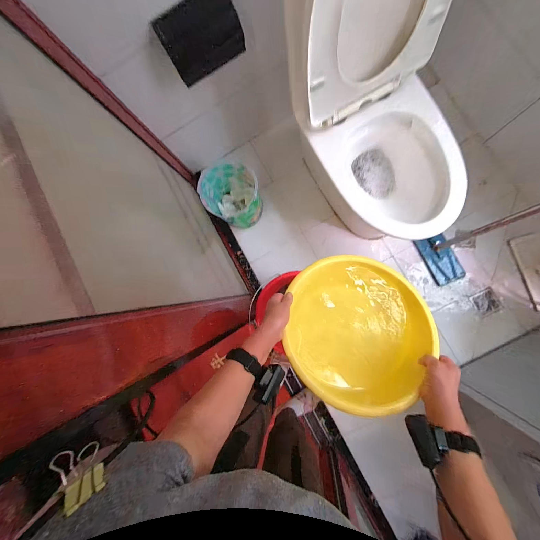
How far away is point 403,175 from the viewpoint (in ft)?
2.85

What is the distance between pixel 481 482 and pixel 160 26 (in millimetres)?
1090

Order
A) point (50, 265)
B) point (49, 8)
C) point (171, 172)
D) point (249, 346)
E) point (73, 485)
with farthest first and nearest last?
point (171, 172), point (49, 8), point (249, 346), point (50, 265), point (73, 485)

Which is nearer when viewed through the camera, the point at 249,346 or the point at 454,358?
the point at 249,346

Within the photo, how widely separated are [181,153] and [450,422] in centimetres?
123.1

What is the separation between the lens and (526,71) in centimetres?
88.0

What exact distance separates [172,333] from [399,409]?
16.99 inches

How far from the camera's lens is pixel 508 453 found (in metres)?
1.01

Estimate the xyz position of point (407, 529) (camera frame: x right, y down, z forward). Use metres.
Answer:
(0.556, 1.051, 1.002)

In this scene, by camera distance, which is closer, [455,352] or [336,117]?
[336,117]

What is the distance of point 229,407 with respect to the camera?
1.259 feet

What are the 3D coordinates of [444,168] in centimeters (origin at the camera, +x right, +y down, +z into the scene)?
(53.6, -31.3, 76.0)

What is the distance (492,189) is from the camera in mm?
1119

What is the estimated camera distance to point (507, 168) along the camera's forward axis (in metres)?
1.04

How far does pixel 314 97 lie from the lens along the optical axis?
66.2 cm

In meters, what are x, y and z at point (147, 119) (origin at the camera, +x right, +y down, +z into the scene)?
(-0.449, -0.552, 0.906)

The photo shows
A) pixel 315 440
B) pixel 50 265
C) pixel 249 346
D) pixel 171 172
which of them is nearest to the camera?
pixel 50 265

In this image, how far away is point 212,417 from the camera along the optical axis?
36.0cm

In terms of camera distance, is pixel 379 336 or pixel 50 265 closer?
pixel 50 265

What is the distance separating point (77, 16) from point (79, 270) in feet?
2.42

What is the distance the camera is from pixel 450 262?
1.10 metres

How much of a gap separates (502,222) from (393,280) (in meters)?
0.55

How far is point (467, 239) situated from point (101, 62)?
57.83 inches
